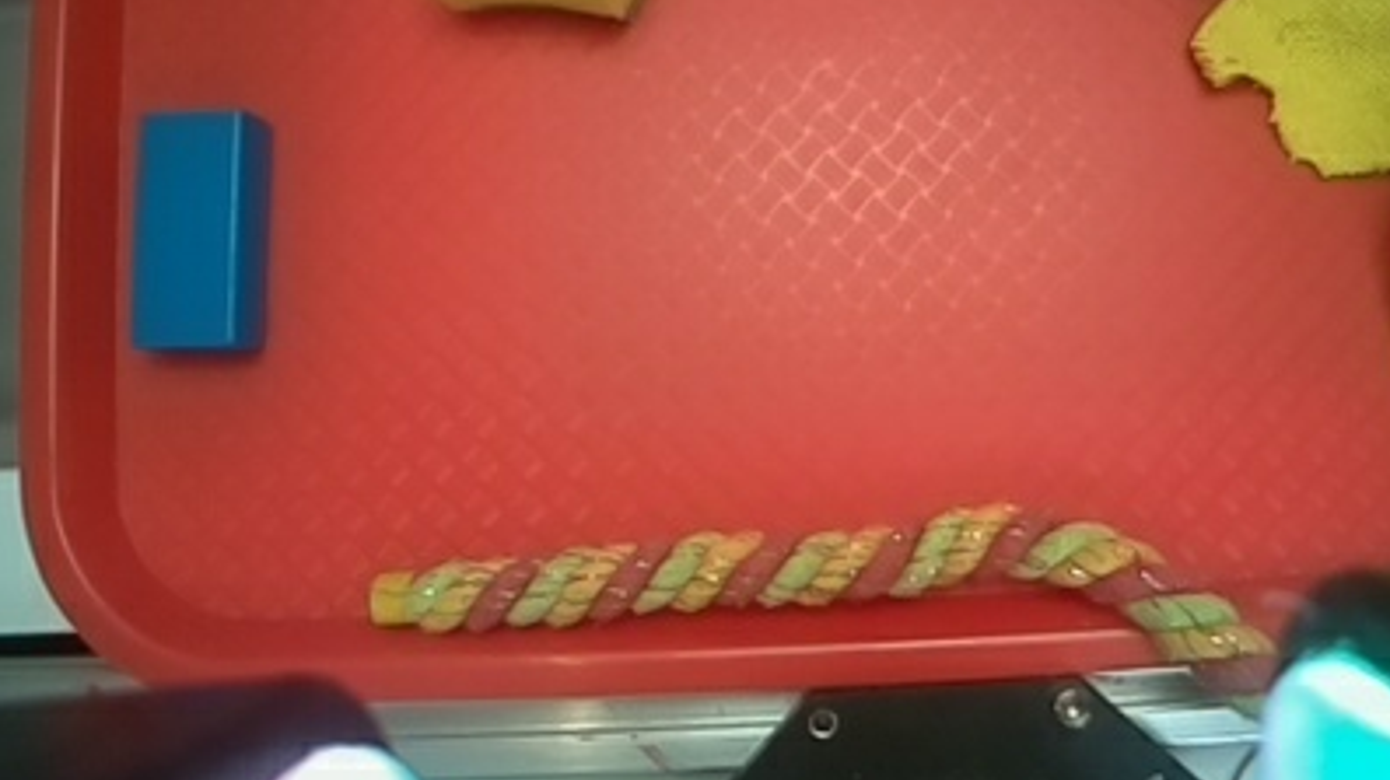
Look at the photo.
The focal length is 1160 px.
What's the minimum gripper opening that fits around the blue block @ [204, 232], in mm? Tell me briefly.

For the blue block @ [204, 232], the width is 35 mm.

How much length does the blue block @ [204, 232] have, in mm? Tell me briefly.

Lengthwise, the blue block @ [204, 232] comes in at around 64 mm.

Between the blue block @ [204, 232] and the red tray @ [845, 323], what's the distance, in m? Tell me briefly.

The 3D distance between the blue block @ [204, 232] and the red tray @ [845, 323] comes to 0.167 m.

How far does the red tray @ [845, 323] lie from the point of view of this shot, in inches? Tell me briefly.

The red tray @ [845, 323] sits 12.0 in from the camera.

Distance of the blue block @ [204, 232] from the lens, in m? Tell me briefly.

The blue block @ [204, 232] is at a depth of 0.292 m.

